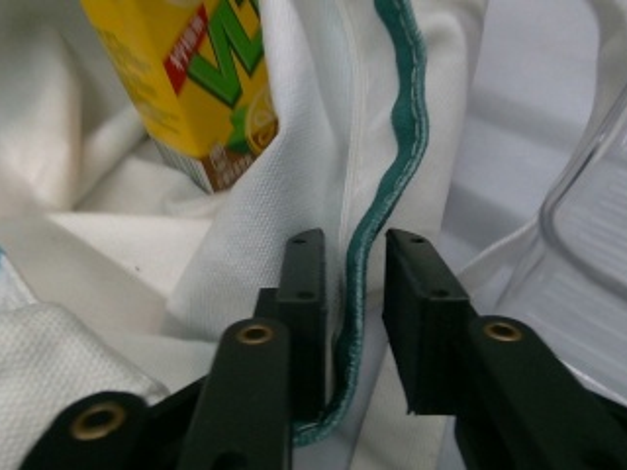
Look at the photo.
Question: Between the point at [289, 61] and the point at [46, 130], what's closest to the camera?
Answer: The point at [289, 61].

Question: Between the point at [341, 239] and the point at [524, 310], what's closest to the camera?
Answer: The point at [341, 239].

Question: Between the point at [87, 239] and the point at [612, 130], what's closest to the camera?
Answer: The point at [87, 239].

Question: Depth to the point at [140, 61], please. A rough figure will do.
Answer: 15 cm.

